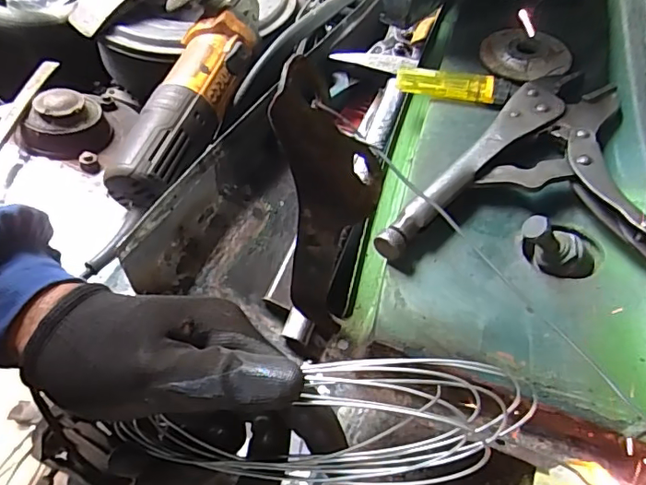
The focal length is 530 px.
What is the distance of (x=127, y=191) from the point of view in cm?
40.6

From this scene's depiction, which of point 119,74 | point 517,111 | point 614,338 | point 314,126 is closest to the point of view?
point 314,126

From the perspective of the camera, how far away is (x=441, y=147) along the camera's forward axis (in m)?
0.360

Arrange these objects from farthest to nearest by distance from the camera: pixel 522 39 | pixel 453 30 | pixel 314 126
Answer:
pixel 453 30, pixel 522 39, pixel 314 126

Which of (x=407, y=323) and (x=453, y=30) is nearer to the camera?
(x=407, y=323)

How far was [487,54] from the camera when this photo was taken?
16.47 inches

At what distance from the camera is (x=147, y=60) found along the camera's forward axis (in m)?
0.567

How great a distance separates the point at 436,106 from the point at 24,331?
0.969ft

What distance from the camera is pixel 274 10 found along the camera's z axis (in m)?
0.611

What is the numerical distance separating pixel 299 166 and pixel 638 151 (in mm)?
234

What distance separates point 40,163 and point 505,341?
39.8 centimetres

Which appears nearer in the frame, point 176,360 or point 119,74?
point 176,360

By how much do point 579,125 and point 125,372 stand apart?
0.308 m

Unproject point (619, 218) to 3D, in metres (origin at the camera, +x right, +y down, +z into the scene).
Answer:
(0.160, -0.013, 0.286)

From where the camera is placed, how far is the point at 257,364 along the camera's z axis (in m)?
0.239

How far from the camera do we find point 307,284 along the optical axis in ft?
1.012

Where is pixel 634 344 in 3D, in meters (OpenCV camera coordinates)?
(0.156, 0.051, 0.267)

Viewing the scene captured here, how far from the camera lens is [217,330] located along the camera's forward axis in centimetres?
25.8

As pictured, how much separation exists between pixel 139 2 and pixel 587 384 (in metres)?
0.567

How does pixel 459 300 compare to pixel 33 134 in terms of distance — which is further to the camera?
pixel 33 134

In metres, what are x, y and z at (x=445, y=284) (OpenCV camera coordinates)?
(0.068, 0.023, 0.294)

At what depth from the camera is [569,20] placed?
1.429 ft

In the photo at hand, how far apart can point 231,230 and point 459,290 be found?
21.3cm
